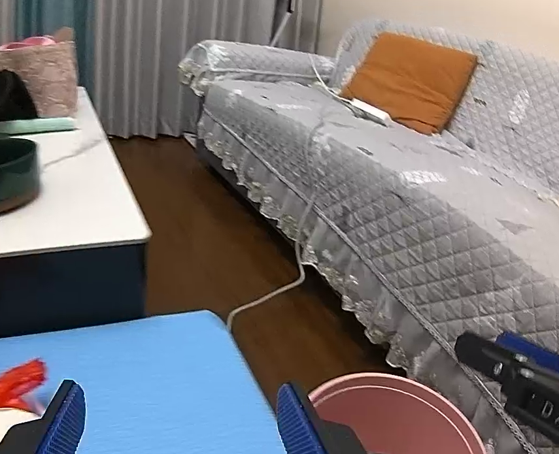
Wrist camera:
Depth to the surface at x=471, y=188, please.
The surface at x=471, y=188 sits about 78.4 centimetres away.
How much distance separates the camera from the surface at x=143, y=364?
Its depth is about 35.0 centimetres.
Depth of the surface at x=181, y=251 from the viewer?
Roughly 115.7 centimetres.
